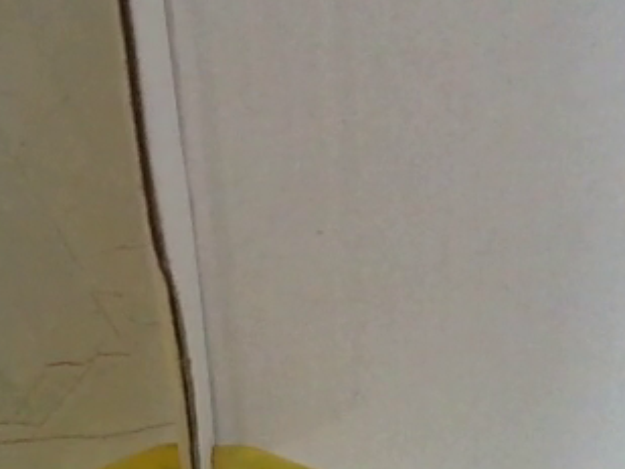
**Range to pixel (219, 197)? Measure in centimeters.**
Its depth is about 9.1 centimeters.

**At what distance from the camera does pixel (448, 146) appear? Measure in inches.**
Its depth is about 4.0 inches.

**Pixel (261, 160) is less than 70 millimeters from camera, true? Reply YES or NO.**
NO

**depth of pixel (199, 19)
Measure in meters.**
Looks like 0.083 meters.

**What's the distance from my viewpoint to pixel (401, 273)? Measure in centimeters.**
Its depth is about 10.5 centimeters.

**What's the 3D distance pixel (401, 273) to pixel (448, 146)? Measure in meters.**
0.017 meters or so.

